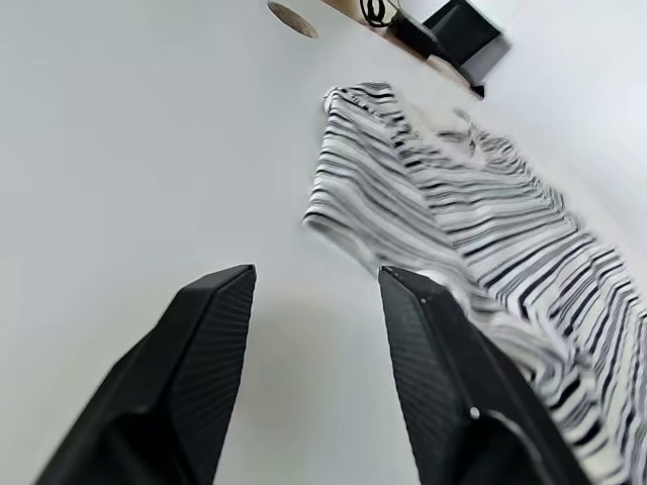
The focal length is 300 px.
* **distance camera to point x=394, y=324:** 3.4 in.
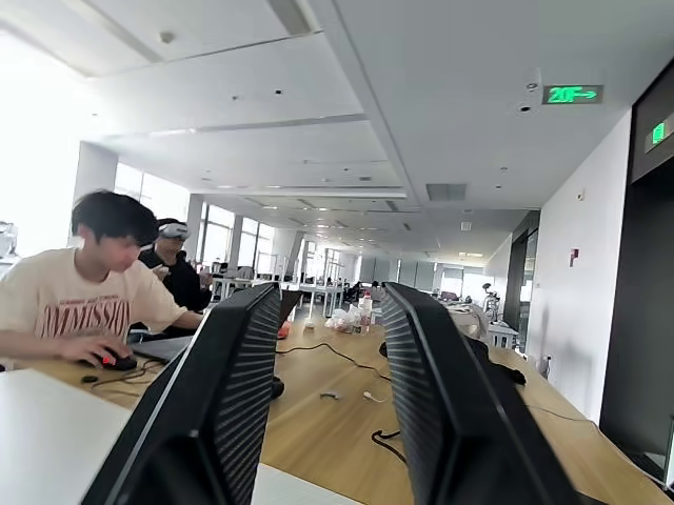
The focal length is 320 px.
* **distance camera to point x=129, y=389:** 23.9 in.
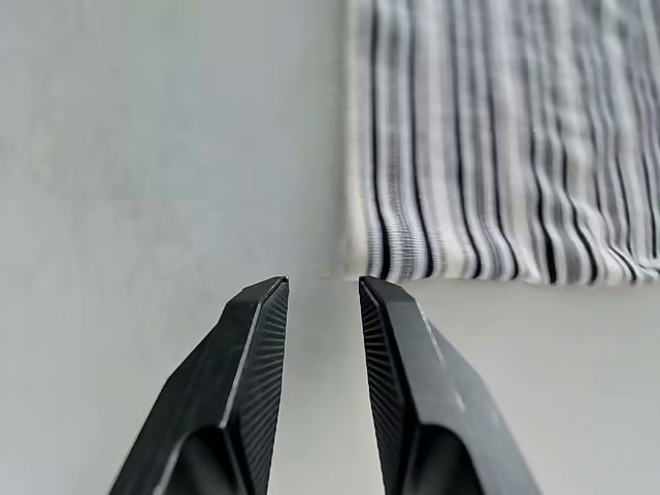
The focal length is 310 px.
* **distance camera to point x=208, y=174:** 4.6 in.
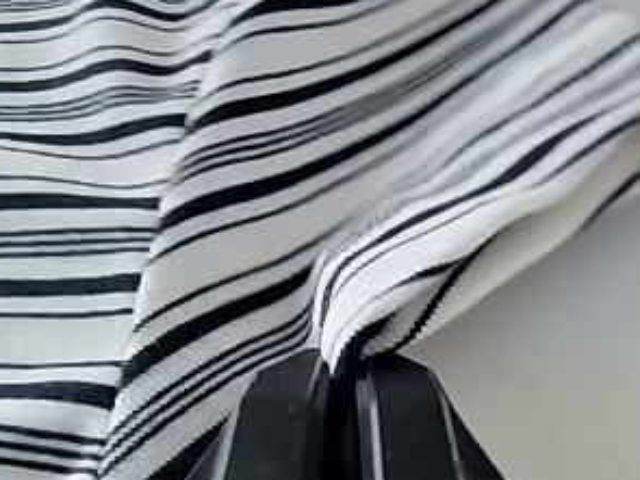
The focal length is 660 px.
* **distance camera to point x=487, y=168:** 4.4 in.
